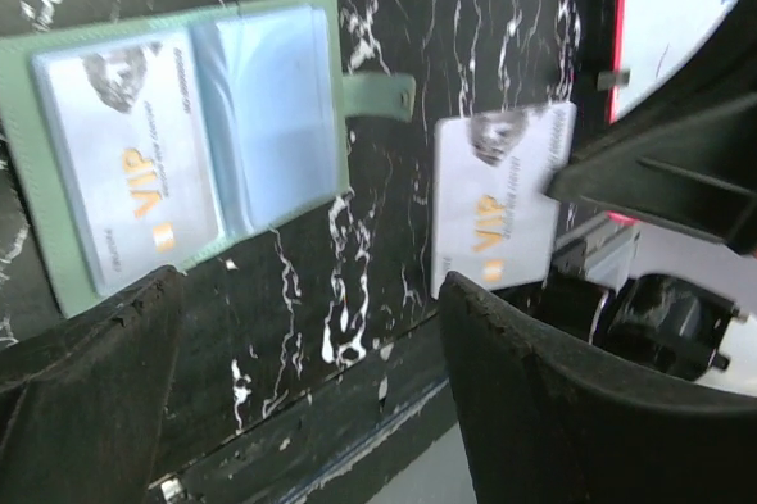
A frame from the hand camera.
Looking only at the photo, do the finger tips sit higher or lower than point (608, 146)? lower
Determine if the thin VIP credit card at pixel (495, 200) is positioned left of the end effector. nope
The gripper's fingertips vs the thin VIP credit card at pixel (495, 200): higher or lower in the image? lower
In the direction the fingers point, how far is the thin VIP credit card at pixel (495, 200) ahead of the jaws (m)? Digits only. 0.061
